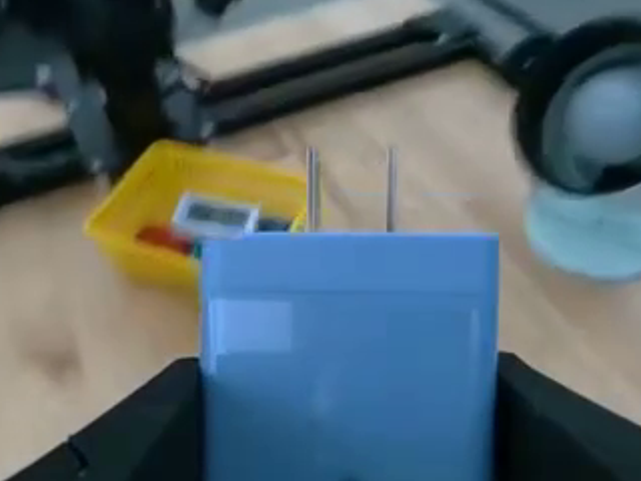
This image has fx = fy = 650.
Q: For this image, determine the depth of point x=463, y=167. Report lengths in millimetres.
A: about 607 mm
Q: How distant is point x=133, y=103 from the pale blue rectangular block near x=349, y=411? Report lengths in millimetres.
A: about 537 mm
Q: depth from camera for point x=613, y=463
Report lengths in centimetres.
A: about 6.9 cm
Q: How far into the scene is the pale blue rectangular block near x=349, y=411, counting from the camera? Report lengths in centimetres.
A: about 9.0 cm
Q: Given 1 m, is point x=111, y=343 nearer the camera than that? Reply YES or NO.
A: YES
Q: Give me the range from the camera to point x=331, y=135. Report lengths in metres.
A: about 0.650 m
